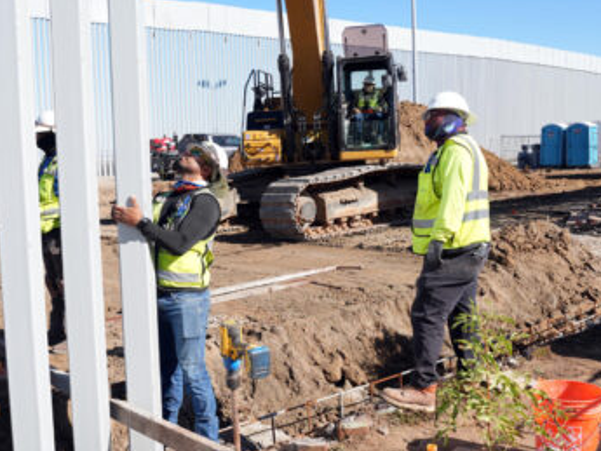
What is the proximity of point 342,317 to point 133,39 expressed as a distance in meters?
4.71

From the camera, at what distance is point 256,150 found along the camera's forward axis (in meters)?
13.9

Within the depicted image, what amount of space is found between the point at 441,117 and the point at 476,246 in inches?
35.4

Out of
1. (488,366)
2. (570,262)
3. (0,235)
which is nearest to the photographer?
(0,235)

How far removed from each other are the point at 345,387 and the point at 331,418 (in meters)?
1.05

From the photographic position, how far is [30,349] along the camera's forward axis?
3.16 metres

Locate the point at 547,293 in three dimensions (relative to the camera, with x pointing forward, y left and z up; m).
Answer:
(9.43, -2.94, -0.82)

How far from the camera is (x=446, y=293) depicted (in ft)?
17.0

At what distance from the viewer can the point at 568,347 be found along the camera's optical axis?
706 cm

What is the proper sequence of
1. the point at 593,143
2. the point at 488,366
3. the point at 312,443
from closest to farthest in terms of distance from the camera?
the point at 488,366
the point at 312,443
the point at 593,143

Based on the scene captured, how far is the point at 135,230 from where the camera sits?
354 centimetres

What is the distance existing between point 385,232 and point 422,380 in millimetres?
8435

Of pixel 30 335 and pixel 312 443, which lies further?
pixel 312 443

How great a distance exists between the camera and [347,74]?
13.6 meters

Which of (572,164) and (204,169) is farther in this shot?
(572,164)

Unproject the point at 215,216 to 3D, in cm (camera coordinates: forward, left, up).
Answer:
(423, 48, 5)

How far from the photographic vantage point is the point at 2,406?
5.17 m

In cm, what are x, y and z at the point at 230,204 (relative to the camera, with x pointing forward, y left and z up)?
(1358, 126, 38)

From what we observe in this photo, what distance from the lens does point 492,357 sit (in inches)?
134

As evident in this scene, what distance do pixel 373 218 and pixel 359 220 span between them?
637mm

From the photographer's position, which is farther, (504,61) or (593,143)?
(504,61)

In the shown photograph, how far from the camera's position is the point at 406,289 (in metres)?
8.68

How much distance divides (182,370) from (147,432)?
0.99 metres
